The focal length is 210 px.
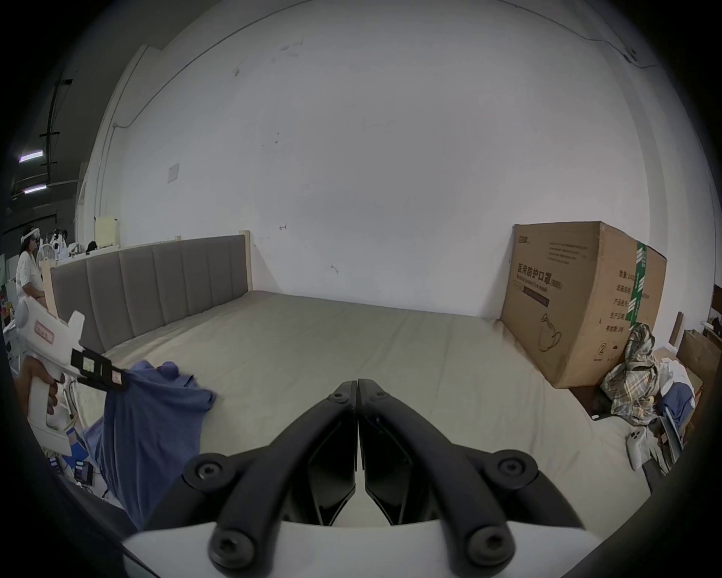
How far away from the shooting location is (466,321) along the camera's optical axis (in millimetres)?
932

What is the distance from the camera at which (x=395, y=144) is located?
2.966ft

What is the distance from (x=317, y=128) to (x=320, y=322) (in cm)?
105.3

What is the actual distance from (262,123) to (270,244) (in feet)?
2.75

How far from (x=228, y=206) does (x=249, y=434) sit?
4.693ft

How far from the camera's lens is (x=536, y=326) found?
2.030 feet

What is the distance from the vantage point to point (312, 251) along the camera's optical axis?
3.782ft

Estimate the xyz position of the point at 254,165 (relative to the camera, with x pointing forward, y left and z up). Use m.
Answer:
(1.108, 0.685, 0.798)

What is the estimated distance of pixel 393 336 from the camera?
77.7 centimetres

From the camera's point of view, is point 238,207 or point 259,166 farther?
point 238,207

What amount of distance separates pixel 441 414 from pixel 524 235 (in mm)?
857

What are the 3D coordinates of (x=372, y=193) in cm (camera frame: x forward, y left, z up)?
(99.9, -5.5, 47.8)

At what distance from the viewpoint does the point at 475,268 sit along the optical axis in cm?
96.8

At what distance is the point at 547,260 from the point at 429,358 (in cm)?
57.1

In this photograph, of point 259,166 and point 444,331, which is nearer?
point 444,331

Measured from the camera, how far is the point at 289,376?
1.682 ft

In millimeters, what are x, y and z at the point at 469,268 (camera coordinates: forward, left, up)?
(976, -539, 104)

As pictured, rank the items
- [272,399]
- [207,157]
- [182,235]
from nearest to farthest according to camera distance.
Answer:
[272,399] → [207,157] → [182,235]

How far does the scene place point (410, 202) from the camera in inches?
38.07

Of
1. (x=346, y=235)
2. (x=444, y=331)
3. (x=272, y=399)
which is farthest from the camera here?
(x=346, y=235)

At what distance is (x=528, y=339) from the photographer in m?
0.66

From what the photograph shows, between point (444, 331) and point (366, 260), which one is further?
point (366, 260)

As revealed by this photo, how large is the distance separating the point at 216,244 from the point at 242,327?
20.84 inches
